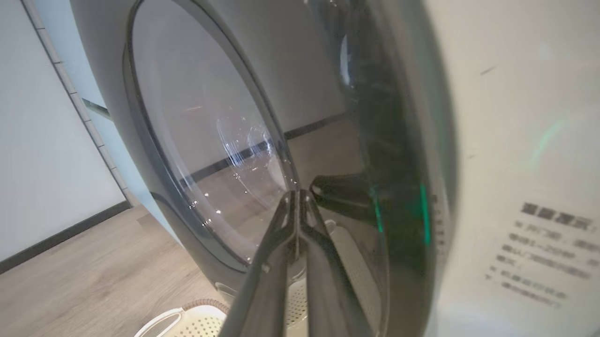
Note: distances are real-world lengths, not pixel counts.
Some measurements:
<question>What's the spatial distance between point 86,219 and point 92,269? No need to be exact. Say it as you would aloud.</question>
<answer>Thirty-five centimetres.</answer>
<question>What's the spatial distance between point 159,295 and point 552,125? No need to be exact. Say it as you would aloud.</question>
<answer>Eighty-four centimetres.</answer>
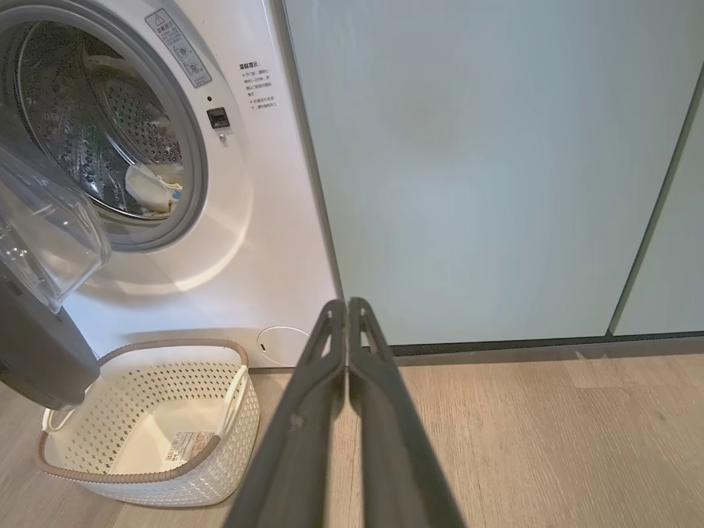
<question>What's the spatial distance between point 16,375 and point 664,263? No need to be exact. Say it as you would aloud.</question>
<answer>Seventy-three centimetres.</answer>
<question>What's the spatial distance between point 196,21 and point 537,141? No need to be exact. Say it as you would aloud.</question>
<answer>Thirty-nine centimetres.</answer>
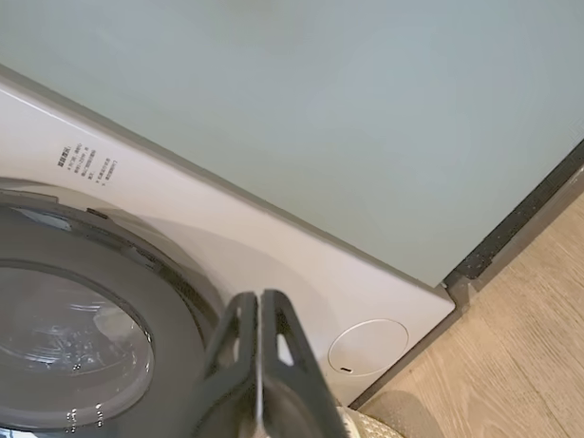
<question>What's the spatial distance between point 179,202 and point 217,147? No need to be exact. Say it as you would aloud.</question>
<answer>Seven centimetres.</answer>
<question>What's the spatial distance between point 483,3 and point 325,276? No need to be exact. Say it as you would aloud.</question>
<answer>Thirty-one centimetres.</answer>
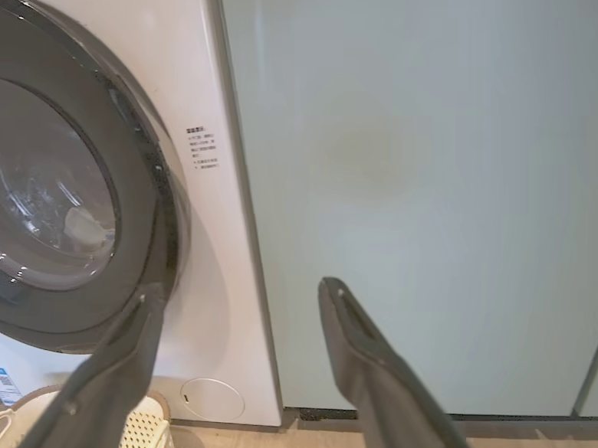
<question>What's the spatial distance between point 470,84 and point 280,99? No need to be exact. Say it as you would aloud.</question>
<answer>Eighteen centimetres.</answer>
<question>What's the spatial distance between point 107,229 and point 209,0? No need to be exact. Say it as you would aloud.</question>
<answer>Thirty-one centimetres.</answer>
